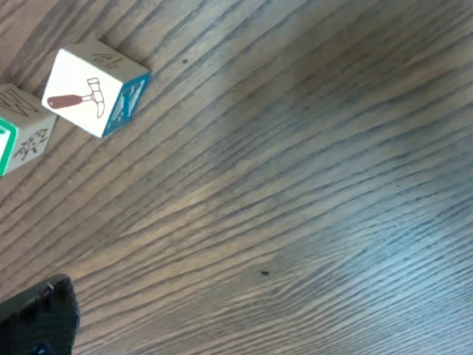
vertical error from the gripper axis to the hammer block at column 97, row 80, wrist view: Up 0.8 inches.
the hammer block at column 97, row 80 left-right offset from the jaws: Left 3.0 inches.
